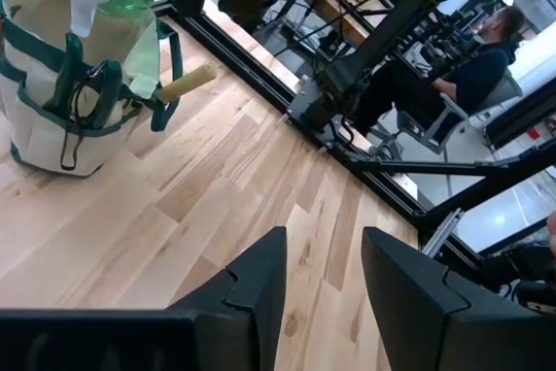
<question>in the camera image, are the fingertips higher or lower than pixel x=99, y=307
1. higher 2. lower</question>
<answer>1.</answer>
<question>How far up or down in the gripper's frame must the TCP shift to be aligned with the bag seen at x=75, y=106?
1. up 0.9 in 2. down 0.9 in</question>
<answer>1.</answer>
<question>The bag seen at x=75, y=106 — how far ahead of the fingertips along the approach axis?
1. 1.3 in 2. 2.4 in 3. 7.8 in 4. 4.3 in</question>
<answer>3.</answer>
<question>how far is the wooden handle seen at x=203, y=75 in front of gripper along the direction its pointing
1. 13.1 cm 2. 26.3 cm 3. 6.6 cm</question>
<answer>2.</answer>
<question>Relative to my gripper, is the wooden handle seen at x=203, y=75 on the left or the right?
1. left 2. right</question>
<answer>1.</answer>
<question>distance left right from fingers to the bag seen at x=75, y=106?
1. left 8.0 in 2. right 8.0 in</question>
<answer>1.</answer>
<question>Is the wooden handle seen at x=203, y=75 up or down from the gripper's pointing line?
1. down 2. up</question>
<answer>2.</answer>
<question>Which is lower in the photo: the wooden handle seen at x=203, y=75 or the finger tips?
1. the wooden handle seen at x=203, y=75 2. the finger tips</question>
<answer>2.</answer>
